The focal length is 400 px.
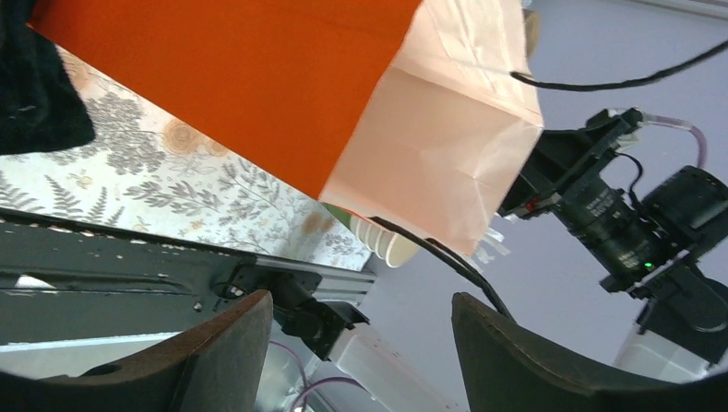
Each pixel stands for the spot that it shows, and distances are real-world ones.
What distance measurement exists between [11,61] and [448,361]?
30.43 inches

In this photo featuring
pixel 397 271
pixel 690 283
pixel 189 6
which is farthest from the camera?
pixel 397 271

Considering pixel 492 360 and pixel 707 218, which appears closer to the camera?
pixel 492 360

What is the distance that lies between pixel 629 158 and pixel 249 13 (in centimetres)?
73.8

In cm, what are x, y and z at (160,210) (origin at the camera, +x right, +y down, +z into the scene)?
(-21.7, 0.5, 41.8)

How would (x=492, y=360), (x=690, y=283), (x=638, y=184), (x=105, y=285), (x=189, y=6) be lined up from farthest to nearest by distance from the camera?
(x=638, y=184) > (x=105, y=285) > (x=690, y=283) > (x=189, y=6) > (x=492, y=360)

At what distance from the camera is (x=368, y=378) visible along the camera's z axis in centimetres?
47.2

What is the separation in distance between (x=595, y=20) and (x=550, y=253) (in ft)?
1.461

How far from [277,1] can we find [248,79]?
0.029m

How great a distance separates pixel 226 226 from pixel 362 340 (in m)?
0.224

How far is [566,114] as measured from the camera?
2.443ft

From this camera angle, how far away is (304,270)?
0.647 metres

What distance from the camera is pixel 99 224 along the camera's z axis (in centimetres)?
37.3

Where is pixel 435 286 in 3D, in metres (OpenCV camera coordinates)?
(0.147, 0.164, 0.812)

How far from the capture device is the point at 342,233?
0.750 m

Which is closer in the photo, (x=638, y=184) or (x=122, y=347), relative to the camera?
(x=122, y=347)

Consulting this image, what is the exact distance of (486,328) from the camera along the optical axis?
0.098m

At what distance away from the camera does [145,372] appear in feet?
0.216

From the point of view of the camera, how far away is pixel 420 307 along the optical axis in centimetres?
82.2

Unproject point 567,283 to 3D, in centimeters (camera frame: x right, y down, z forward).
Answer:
(36.6, 13.9, 71.0)

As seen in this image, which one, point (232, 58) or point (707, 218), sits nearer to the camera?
point (232, 58)

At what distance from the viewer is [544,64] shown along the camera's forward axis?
2.535 feet

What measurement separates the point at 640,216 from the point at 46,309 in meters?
0.573
